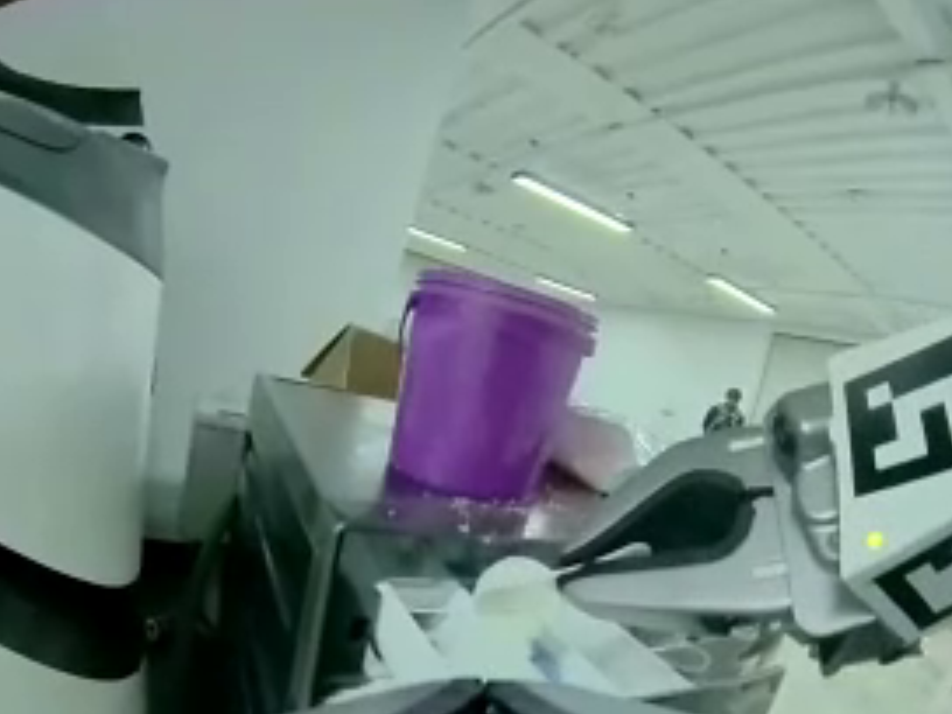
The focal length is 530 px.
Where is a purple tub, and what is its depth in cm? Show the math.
Location: (488, 390)
Opposite edges: (399, 374), (565, 402)
Size in pixels = √((565 - 399)² + (402 - 374)²) = 168 px
Physical size ≈ 13.6 cm
Distance = focal length · physical size / size in pixels = 530 · 13.6 / 168 = 42.9 cm
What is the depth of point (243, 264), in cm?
154.7
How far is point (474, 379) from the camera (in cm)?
39.9
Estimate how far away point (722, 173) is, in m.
3.063
